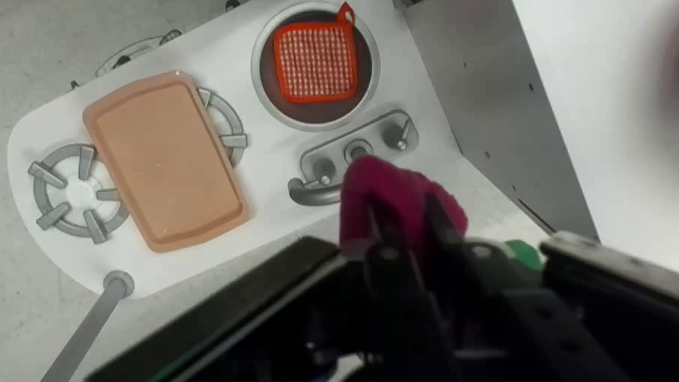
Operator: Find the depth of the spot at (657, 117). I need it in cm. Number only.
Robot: 34.2
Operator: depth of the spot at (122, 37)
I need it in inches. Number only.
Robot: 44.1
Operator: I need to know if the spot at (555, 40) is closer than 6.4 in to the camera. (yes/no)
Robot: no
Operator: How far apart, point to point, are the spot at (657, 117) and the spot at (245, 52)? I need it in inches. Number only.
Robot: 19.3
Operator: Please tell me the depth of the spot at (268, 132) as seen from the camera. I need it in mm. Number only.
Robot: 728
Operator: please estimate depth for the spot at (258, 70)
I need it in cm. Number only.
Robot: 70.2
